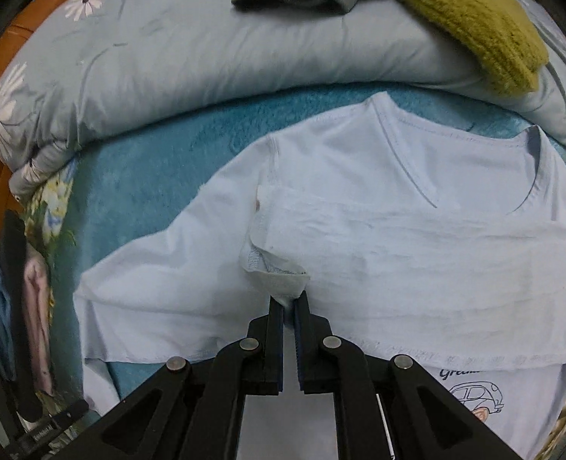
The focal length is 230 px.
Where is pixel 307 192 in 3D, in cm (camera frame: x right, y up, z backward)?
(1.5, 2.4, -14.3)

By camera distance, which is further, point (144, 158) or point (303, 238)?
point (144, 158)

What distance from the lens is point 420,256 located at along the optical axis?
12.3cm

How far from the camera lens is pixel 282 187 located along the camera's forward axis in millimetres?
144

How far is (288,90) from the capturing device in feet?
0.56

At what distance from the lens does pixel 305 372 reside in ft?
0.22

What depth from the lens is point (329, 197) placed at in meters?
0.14

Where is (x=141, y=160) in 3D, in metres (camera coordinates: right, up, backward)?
(-0.146, 0.073, -0.200)

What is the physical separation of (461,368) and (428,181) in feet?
0.42

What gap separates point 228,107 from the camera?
0.602ft

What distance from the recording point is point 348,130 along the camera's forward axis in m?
0.15

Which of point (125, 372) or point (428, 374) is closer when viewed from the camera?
point (428, 374)

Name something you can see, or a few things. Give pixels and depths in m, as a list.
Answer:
- bunched sleeve cuff [275, 277]: 0.114 m
- grey pillow [208, 50]: 0.150 m
- pale blue T-shirt [360, 213]: 0.136 m

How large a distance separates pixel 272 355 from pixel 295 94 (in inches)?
7.23

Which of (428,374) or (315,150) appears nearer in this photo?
(428,374)

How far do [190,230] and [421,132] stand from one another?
180 mm

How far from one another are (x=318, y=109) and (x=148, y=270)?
0.17m

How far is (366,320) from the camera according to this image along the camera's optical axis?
0.12m
